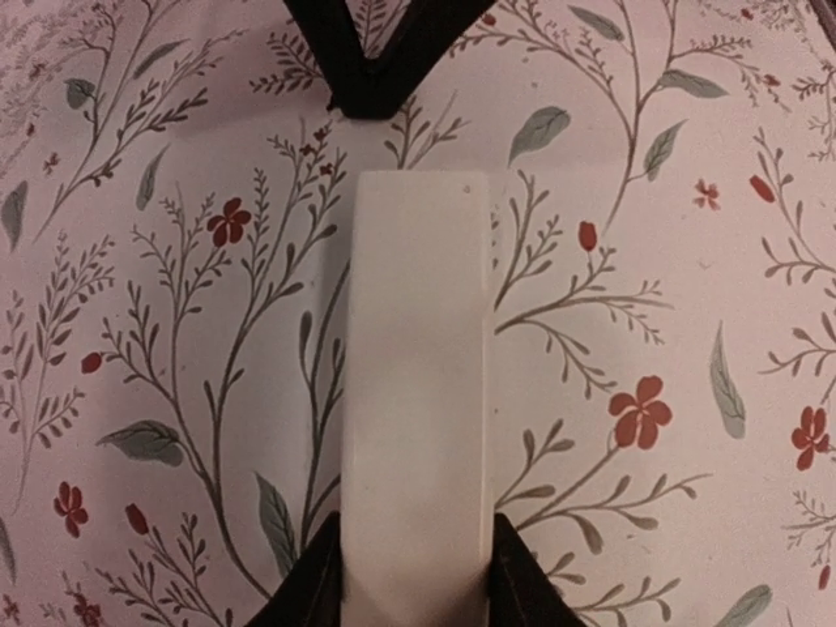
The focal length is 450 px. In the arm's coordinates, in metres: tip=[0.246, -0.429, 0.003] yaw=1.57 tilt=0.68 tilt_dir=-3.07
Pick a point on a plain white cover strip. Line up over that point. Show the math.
Plain white cover strip: pixel (416, 483)
Where the gripper would land: (415, 532)
Offset right in the image ≈ 0.002 m
Offset up in the image ≈ 0.016 m
Image right, in the arm's axes = (cos(yaw), sin(yaw)) = (cos(1.57), sin(1.57)) = (0.001, 1.000)
Image up, in the arm's axes = (-sin(yaw), cos(yaw)) = (-1.000, 0.001)
Move = offset right * image right + offset up * image up = 0.002 * (0.001, 1.000) + 0.016 * (-1.000, 0.001) = (-0.016, 0.002) m
Target = tip + move = (0.246, -0.429) + (-0.016, 0.002) = (0.230, -0.427) m
Distance to move = sqrt((-0.016)^2 + 0.002^2) = 0.016 m
Lined up to begin with (within 0.02 m)? 0.016 < 0.02, so yes
